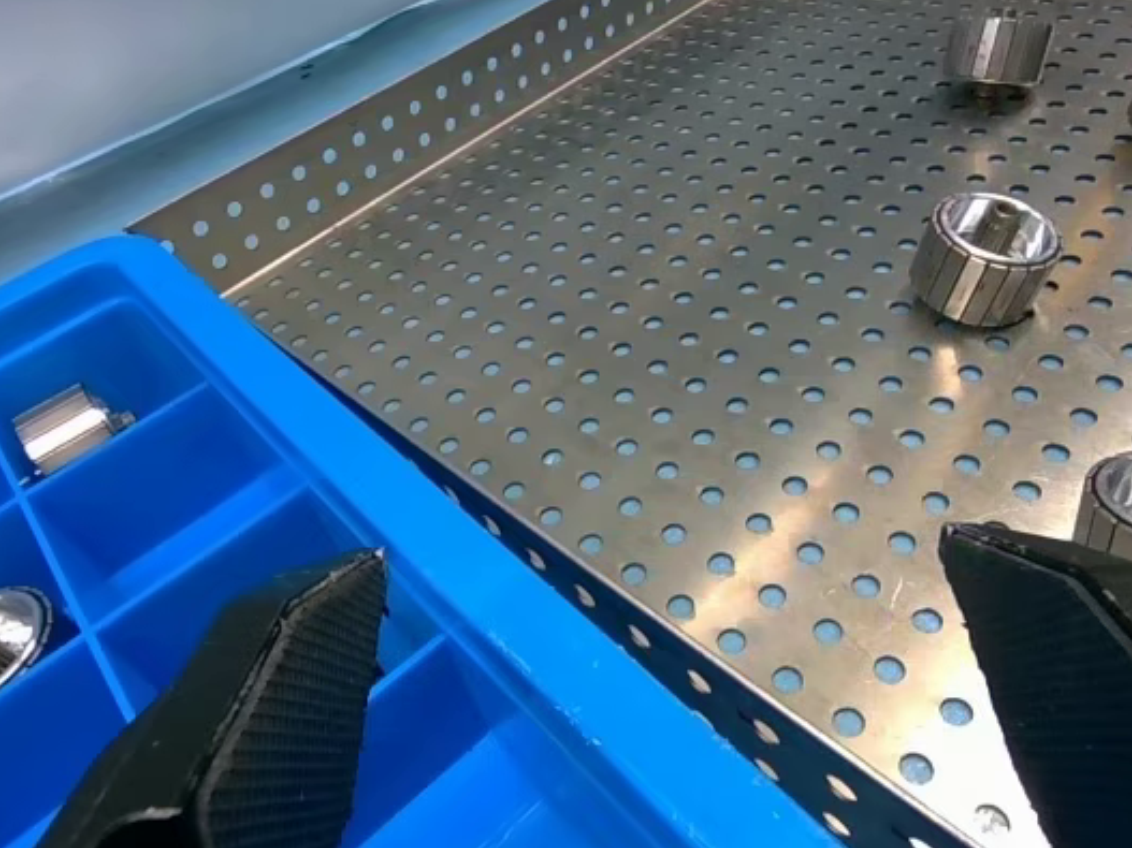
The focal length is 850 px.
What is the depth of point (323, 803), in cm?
8.0
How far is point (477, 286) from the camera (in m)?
0.379
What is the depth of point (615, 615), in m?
0.191
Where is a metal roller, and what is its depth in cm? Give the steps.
Position in the image: (984, 260)
Endpoints: (926, 230), (1041, 288)
Span in pixels = sqrt((1041 - 926)^2 + (288 - 230)^2) = 129 px
Actual span ≈ 4.3 cm
Depth = focal length * actual span / span in pixels = 850 * 4.3 / 129 = 28.3 cm
